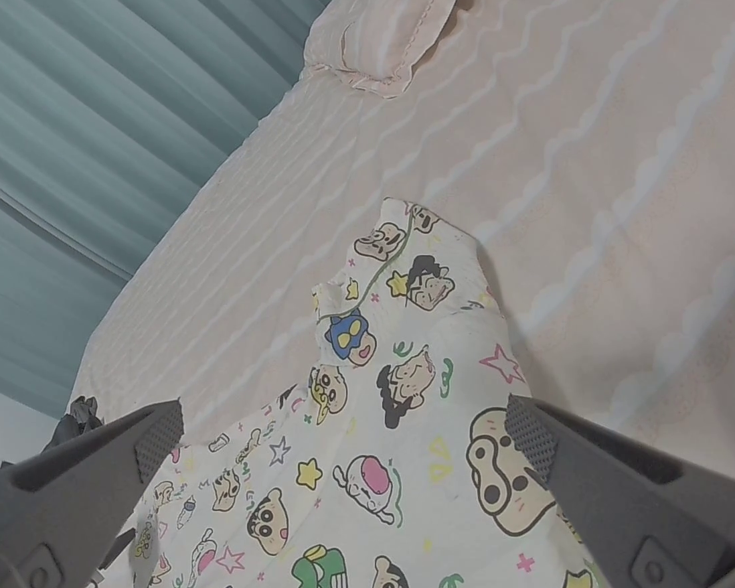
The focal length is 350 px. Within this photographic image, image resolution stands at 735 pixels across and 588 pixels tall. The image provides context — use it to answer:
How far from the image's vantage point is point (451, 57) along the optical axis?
1.332ft

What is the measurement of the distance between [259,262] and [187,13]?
1205 millimetres

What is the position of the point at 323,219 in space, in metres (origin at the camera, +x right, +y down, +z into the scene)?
(-0.055, -0.092, 0.426)

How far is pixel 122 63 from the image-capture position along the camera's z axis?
945 millimetres

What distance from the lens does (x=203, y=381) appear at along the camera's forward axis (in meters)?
0.441

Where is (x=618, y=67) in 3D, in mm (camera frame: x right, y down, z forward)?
(222, -181, 221)

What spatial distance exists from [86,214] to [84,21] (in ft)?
2.767

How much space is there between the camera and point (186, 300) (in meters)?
0.646

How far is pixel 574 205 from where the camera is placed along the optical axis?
0.215 metres

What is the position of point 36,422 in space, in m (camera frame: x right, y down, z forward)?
(-2.332, 1.045, 1.813)

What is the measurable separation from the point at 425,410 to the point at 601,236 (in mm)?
151

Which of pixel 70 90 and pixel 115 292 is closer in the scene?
pixel 70 90

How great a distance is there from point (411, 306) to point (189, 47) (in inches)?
55.42

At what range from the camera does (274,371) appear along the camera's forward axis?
13.83 inches

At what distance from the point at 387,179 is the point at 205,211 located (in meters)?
0.737

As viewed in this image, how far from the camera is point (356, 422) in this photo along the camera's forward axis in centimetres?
24.5

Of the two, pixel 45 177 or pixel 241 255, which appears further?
pixel 45 177

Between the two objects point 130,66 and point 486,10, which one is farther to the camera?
point 130,66

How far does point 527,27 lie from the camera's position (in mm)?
319

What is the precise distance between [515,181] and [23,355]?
2.687 metres

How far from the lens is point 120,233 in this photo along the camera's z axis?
4.492 feet

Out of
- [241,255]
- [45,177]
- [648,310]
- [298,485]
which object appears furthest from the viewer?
[45,177]

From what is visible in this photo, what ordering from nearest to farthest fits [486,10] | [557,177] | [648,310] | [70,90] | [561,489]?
[561,489] < [648,310] < [557,177] < [486,10] < [70,90]
